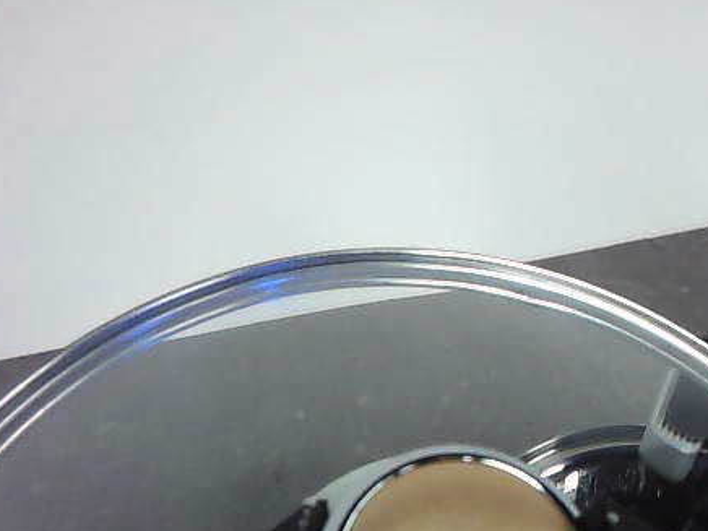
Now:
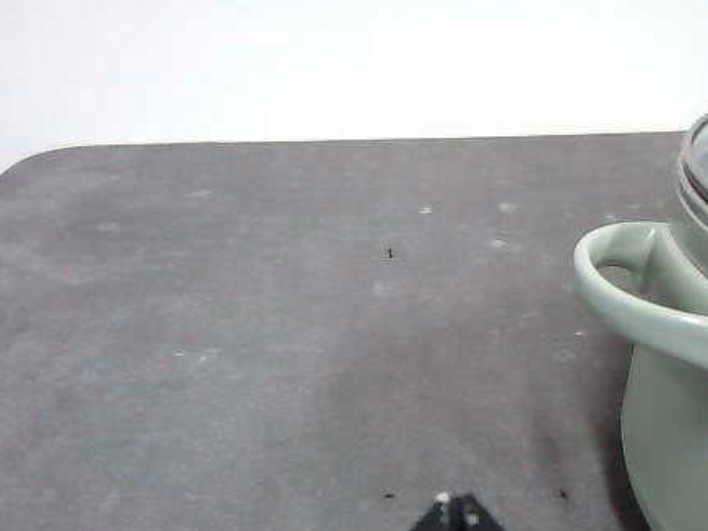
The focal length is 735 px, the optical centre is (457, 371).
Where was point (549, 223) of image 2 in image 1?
[399, 421]
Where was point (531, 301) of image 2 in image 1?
hidden
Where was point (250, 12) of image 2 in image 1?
[118, 244]
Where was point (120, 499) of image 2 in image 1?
out of view
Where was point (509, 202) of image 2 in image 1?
[365, 397]
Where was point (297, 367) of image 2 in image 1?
out of view
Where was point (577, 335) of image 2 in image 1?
out of view
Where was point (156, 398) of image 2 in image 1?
out of view
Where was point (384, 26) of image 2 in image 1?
[238, 236]
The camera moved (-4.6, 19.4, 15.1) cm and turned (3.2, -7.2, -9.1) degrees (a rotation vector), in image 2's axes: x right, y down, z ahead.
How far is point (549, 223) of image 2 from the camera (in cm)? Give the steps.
Match in image 1: (399, 421)
Lens distortion: small
With the camera's turn undone = (399, 421) rotated by (-3.2, 7.2, 9.1) degrees = (481, 460)
Disparity in y = 460 − 223 = 237 px
Pixels from centre = 460 − 371 = 89 px
Depth = (focal length × move down − pixels from centre × move ahead) ÷ disparity = (735 × 19.4 − 89 × 15.1) ÷ 237 = (14259 − 1343.9) ÷ 237 = 12915.1 ÷ 237 = 54.5 cm
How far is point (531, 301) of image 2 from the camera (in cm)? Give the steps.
Match in image 1: hidden, so can't triangulate
Estimated depth ≈ 45.0 cm
